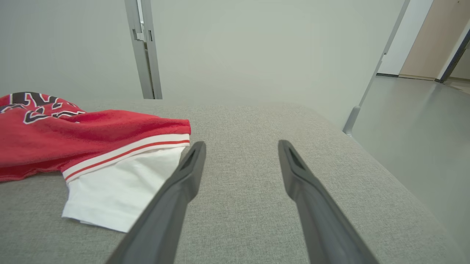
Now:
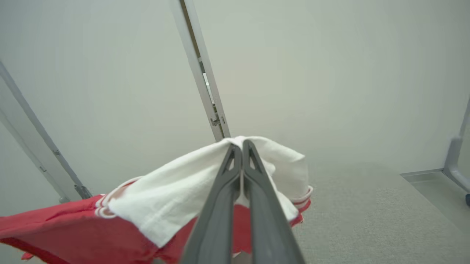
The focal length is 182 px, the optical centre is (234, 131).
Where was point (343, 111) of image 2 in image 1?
[281, 59]
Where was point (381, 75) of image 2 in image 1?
[319, 30]
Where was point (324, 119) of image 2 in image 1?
[263, 64]
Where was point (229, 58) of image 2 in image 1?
out of view
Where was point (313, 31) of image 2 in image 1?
out of view
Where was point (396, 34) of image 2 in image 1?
out of view
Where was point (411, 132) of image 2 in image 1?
[328, 93]
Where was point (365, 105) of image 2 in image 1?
[300, 58]
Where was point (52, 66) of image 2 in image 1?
out of view
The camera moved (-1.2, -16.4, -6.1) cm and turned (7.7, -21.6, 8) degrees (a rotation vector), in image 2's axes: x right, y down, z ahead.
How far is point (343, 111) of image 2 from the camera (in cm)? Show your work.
Same point in image 1: (281, 59)
Lens distortion: small
Without the rotation = (281, 59) rotated by (-7.7, 21.6, -8) degrees = (350, 65)
Disparity in y = 65 − 111 = -46 px
Pixels from centre = 65 − 131 = -66 px
Depth = (focal length × move down − pixels from centre × move ahead) / disparity = (182 × (-16.4) − (-66) × (-6.1)) / (-46) = (-2984.8 − 402.6) / (-46) = -3387.4 / (-46) = 73.6 cm
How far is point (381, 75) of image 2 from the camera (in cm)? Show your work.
Same point in image 1: (319, 30)
Lens distortion: small
Without the rotation = (319, 30) rotated by (-7.7, 21.6, -8) degrees = (395, 20)
Disparity in y = 20 − 75 = -55 px
Pixels from centre = 20 − 131 = -111 px
Depth = (focal length × move down − pixels from centre × move ahead) / disparity = (182 × (-16.4) − (-111) × (-6.1)) / (-55) = (-2984.8 − 677.1) / (-55) = -3661.9 / (-55) = 66.6 cm
